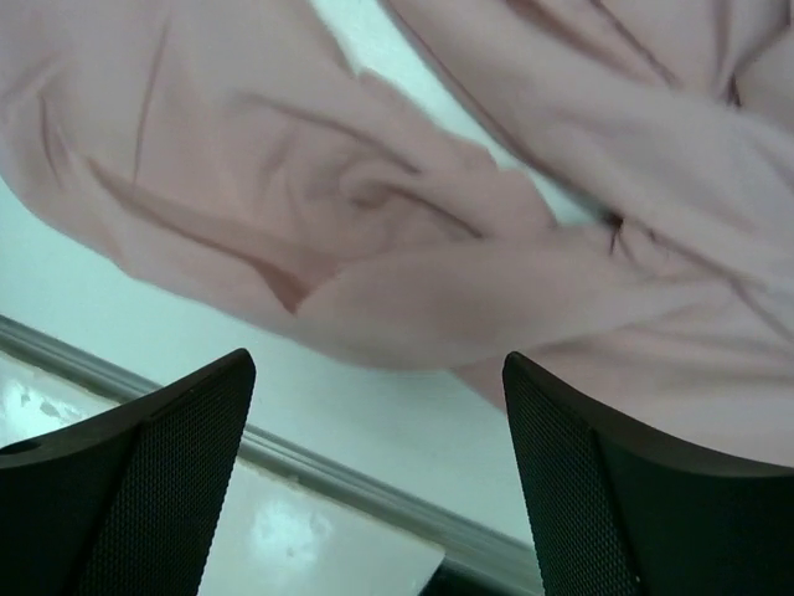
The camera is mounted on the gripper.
**Question:** Along the approach direction, how far is the pink fabric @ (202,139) past the fingertips in m? Return JSON.
**Answer:** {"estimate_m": 0.181}

